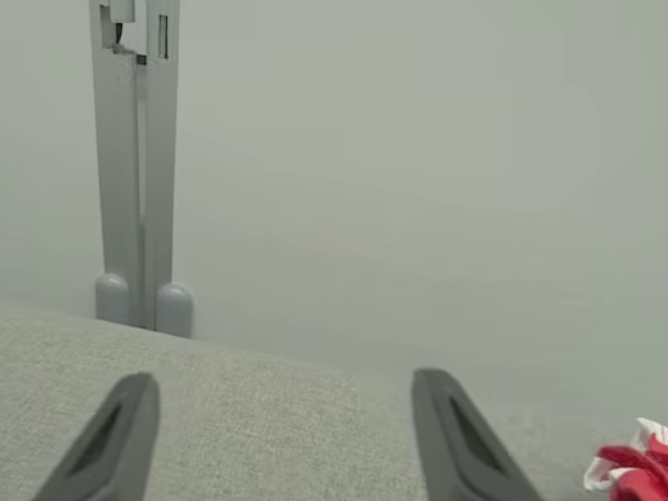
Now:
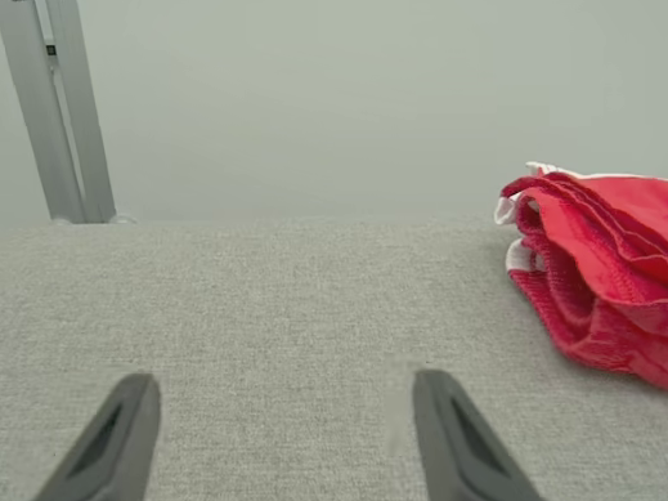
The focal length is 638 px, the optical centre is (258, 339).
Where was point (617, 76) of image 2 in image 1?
out of view
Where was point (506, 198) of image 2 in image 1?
[604, 464]
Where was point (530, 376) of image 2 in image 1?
out of view
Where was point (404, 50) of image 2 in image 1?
[514, 190]
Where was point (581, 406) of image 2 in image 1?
out of view
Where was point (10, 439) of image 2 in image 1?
out of view
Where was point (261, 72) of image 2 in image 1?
[354, 180]
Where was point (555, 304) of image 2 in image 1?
out of view
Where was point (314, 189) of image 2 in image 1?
[383, 308]
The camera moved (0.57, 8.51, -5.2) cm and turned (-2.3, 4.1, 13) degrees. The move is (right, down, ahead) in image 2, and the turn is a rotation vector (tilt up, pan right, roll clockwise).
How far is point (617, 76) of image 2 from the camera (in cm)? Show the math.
Same point in image 1: out of view, so can't triangulate
Estimated depth ≈ 63.2 cm
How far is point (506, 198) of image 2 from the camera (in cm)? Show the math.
Same point in image 1: (604, 464)
Lens distortion: small
Without the rotation = (604, 464) rotated by (2.3, -4.1, -13) degrees = (561, 361)
Shift in y = 361 - 198 = 163 px
Pixels from centre = 361 - 339 = 22 px
Depth = (focal length × move down - pixels from centre × move ahead) / shift = (638 × 8.51 - 22 × (-5.2)) / 163 = (5429.38 - (-114.4)) / 163 = 5543.78 / 163 = 34.0 cm
